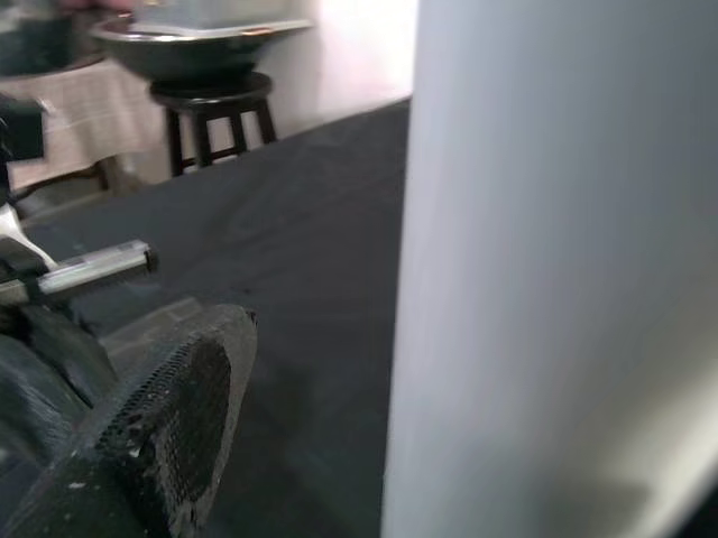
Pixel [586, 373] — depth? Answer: 63 millimeters.
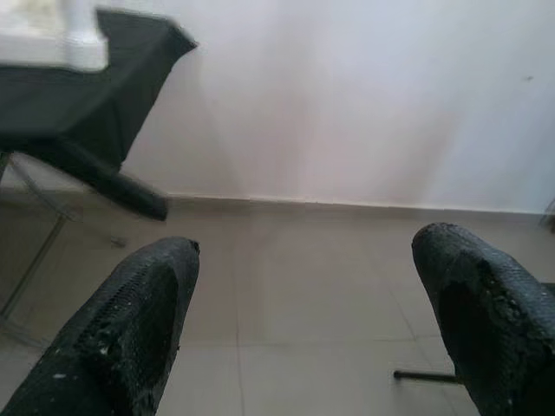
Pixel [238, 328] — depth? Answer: 1007 millimeters.
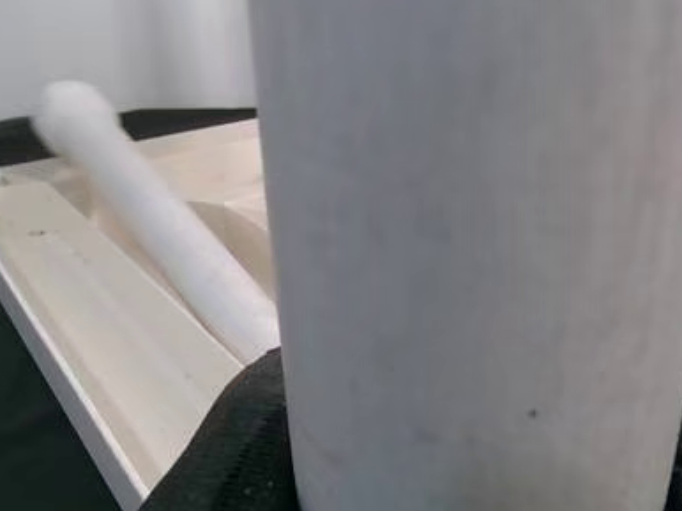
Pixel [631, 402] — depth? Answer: 53 millimeters.
